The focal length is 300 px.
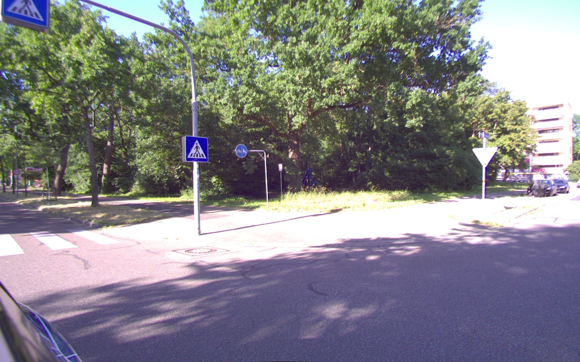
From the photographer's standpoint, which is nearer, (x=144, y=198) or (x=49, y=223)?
(x=49, y=223)

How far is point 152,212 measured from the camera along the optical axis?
14510 mm

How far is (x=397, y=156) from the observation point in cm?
2859

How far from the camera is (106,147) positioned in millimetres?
37651

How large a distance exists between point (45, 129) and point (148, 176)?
11360 millimetres

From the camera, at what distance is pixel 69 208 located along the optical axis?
704 inches

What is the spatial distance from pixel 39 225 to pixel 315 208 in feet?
37.9

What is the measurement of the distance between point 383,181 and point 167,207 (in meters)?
18.2

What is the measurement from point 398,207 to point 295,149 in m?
10.5

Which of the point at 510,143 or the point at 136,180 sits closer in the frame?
the point at 136,180

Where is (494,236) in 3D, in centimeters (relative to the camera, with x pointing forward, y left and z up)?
(852, -590, -154)

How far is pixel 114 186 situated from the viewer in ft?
128

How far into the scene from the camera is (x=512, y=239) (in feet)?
25.5

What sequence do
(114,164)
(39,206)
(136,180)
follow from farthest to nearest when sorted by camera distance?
(114,164) → (136,180) → (39,206)

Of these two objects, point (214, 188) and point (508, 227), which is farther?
point (214, 188)

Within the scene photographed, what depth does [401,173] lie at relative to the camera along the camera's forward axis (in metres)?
27.0

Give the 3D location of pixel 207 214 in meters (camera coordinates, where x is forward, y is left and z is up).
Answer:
(13.92, 3.61, -1.57)

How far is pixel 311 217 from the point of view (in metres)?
12.4

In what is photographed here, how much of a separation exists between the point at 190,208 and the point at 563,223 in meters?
16.5

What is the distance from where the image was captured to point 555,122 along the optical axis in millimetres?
72729

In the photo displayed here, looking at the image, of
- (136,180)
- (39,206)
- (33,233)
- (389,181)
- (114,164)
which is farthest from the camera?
(114,164)

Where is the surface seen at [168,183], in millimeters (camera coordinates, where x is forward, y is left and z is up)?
(29786, 11578, -370)

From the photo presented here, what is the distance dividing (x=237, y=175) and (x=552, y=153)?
8596 cm
